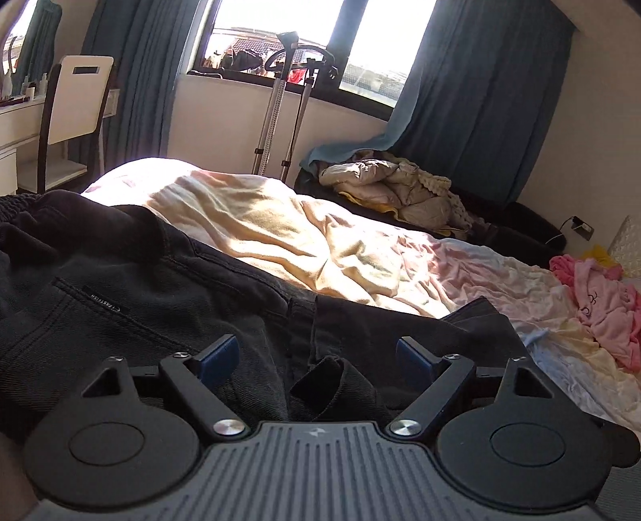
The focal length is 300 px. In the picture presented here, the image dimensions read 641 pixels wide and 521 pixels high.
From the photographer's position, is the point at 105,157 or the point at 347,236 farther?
the point at 105,157

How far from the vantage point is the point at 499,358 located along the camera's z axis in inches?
11.28

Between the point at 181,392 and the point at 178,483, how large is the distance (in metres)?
0.037

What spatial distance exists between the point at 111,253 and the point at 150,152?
156.0cm

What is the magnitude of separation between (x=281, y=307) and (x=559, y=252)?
174.6 centimetres

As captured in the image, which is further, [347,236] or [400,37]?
[400,37]

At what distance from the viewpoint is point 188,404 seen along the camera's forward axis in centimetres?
6.8

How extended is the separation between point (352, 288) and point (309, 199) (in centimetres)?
22.0

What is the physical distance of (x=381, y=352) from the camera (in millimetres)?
270

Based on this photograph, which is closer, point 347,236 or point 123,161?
point 347,236

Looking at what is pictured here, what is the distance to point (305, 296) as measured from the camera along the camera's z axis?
0.313 m

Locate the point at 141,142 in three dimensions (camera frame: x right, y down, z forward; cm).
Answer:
(-100.1, -66.8, 138.5)

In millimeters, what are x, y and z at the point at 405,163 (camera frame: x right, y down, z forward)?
(425, -491, 1423)

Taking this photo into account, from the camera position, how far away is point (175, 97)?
1370mm

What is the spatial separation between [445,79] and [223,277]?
5.794 feet

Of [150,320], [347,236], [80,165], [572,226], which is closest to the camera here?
[150,320]

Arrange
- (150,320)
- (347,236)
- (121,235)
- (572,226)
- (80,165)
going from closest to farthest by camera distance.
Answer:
1. (150,320)
2. (121,235)
3. (347,236)
4. (80,165)
5. (572,226)

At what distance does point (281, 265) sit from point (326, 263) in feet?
0.237

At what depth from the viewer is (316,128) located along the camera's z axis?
5.223ft

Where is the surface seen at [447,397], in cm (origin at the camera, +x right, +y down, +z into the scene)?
(3.6, 3.8, 7.3)

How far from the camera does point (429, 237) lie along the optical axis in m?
0.682

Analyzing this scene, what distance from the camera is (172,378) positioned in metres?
0.079

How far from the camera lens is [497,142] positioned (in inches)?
65.46
